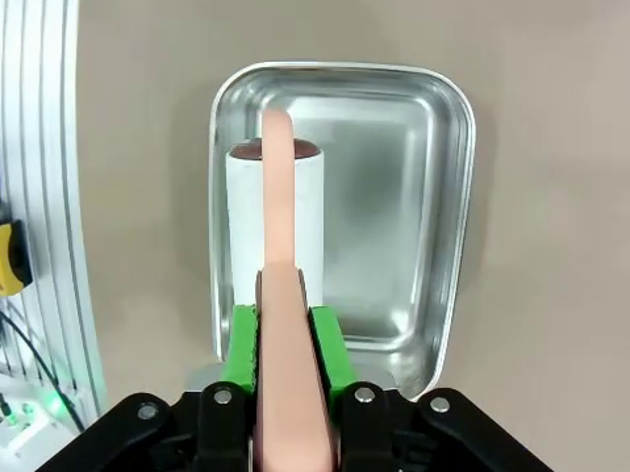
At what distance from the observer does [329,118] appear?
27.2cm

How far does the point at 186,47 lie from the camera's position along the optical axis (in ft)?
0.89

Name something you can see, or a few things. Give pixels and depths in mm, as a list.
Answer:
- pan (401, 195): 279 mm
- roller handle (276, 222): 167 mm

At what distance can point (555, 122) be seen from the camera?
256 millimetres

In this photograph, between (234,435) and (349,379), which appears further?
(349,379)

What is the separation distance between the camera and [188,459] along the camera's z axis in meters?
0.10

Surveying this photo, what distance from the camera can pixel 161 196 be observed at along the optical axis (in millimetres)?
299

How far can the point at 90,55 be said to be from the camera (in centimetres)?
27.7

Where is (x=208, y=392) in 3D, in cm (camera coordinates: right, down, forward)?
(-2.5, 3.7, 10.6)

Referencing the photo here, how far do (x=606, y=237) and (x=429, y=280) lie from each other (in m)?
0.12

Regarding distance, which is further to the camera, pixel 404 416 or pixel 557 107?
pixel 557 107

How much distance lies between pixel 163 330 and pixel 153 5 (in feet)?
0.73

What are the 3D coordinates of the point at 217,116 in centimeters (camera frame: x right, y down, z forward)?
(-4.7, -5.8, 22.2)

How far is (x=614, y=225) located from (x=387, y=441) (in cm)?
25.6

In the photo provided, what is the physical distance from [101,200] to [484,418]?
28.5 cm

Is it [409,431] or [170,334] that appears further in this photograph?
[170,334]

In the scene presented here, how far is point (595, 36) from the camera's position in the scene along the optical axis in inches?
9.34

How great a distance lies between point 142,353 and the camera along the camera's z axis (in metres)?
0.34
